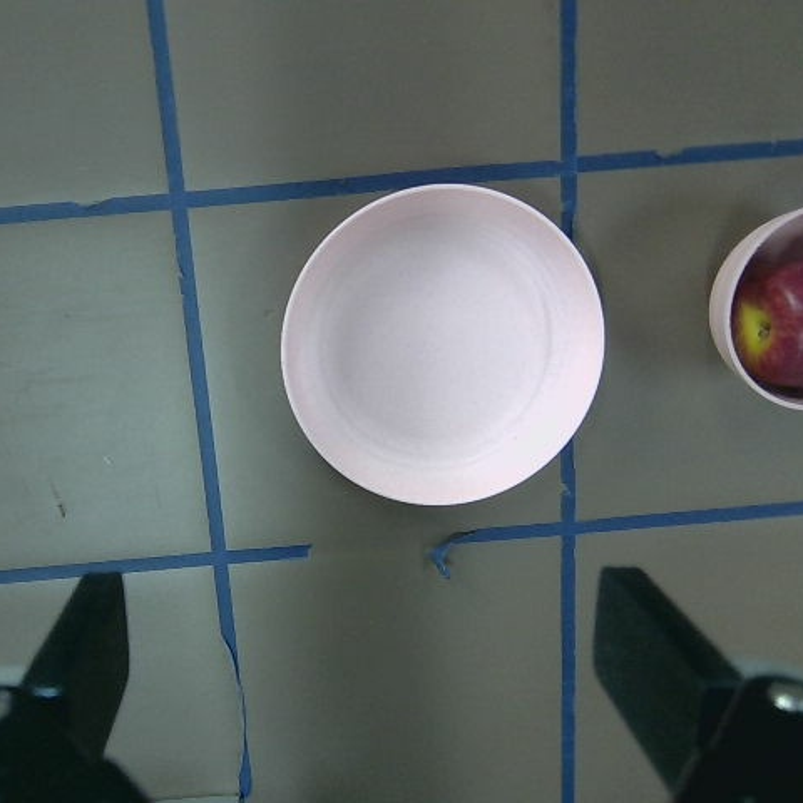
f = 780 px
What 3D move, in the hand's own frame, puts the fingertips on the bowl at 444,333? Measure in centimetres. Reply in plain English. The move is 7.1 centimeters to the right, 0.9 centimeters up and 35.1 centimeters forward.
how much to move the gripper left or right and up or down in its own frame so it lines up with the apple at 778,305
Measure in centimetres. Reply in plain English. The in-plane displacement from the gripper axis to the apple at 778,305 amounts to 25.5 centimeters to the right and 3.1 centimeters up.
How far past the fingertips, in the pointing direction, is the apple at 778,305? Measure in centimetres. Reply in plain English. 30.9 centimeters or so.
